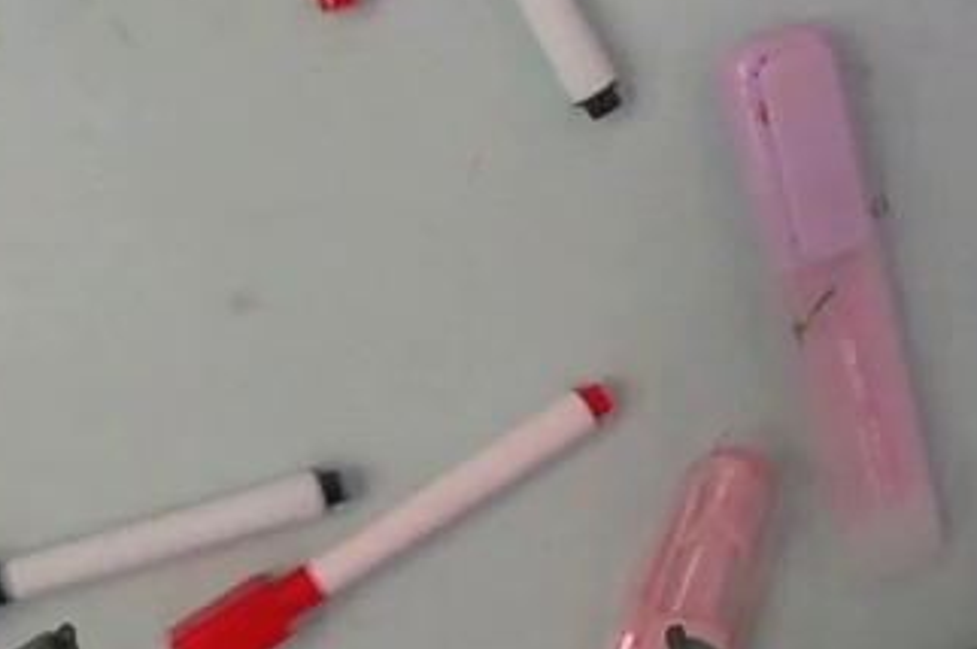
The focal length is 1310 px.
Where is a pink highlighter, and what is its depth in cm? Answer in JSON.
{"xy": [784, 83], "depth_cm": 24.9}
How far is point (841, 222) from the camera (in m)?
0.259
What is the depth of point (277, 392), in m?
0.270
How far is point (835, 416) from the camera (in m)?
0.276
